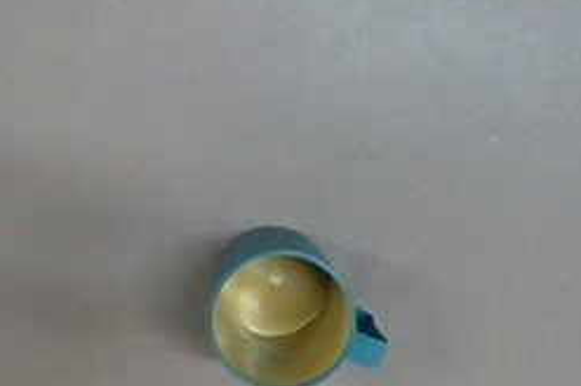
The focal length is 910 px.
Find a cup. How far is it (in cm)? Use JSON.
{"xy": [285, 318], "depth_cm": 59.8}
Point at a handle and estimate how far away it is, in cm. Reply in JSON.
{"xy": [365, 351], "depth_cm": 53.6}
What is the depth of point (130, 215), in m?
0.589
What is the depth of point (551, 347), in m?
0.599
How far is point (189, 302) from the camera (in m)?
0.599
